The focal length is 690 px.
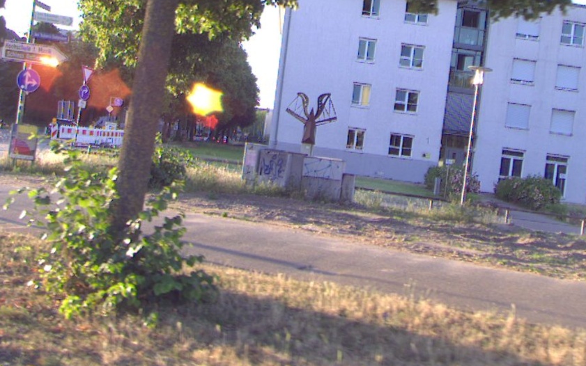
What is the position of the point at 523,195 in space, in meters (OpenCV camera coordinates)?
(11.60, 0.59, 34.04)

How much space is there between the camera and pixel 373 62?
139 ft

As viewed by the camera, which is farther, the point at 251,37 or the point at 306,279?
the point at 251,37

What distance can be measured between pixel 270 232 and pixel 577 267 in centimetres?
536

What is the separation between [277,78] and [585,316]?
117 feet

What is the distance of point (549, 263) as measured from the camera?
39.7ft

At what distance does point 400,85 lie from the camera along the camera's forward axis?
139ft

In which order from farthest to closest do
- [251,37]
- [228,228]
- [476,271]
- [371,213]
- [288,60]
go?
[288,60], [371,213], [228,228], [476,271], [251,37]

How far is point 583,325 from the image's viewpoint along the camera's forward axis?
718 centimetres

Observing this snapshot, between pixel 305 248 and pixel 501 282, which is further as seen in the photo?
pixel 305 248

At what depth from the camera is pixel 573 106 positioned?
42503 mm

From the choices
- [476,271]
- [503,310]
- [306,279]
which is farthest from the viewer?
[476,271]

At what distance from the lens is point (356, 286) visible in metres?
8.15

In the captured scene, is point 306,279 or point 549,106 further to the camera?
point 549,106

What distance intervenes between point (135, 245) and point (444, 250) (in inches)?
281

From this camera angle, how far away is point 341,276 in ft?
28.9

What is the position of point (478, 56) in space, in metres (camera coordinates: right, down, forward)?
(11.83, -7.73, 43.05)

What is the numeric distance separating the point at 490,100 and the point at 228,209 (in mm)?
31282

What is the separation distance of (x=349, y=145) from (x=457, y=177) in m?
10.7

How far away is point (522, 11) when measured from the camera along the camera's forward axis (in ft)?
17.5

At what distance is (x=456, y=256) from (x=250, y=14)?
5.29 m

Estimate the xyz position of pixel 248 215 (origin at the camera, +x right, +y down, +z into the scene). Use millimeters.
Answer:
(-865, 622, 13861)

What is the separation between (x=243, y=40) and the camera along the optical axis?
9.33 metres
